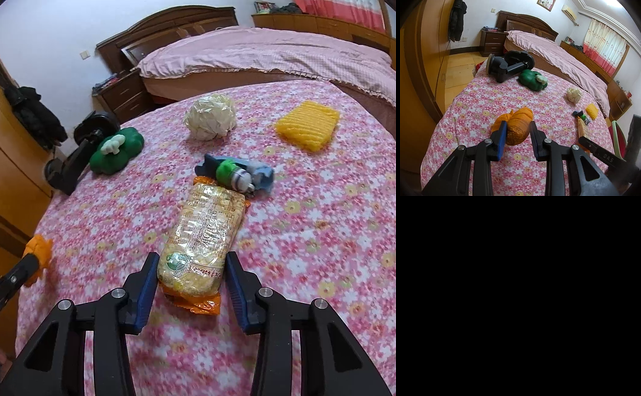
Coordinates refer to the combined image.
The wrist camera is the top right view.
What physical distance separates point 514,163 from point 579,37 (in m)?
4.070

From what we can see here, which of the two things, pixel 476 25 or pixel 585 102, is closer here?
pixel 585 102

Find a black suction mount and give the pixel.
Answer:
[508,67]

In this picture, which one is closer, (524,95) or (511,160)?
(511,160)

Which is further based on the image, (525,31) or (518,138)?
(525,31)

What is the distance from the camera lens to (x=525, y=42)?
1.238 meters

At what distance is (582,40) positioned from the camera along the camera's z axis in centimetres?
232.1

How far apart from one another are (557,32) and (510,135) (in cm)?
338.5

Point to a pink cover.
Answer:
(558,55)

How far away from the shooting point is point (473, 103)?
173 mm

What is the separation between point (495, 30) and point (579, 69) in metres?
1.601

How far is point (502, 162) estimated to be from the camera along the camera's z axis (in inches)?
4.65

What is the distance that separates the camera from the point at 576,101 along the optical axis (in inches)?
10.67

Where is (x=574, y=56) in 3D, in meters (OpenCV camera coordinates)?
(1.944, -1.512, 2.571)

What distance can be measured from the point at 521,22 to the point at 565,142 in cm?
231.4

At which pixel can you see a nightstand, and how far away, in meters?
(492, 42), 1.382 meters

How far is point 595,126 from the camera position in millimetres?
241

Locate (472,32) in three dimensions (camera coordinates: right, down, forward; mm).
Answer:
(-905, -1294, 1283)

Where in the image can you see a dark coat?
(456, 19)

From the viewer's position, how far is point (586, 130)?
0.181 m

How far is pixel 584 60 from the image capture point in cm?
233.8
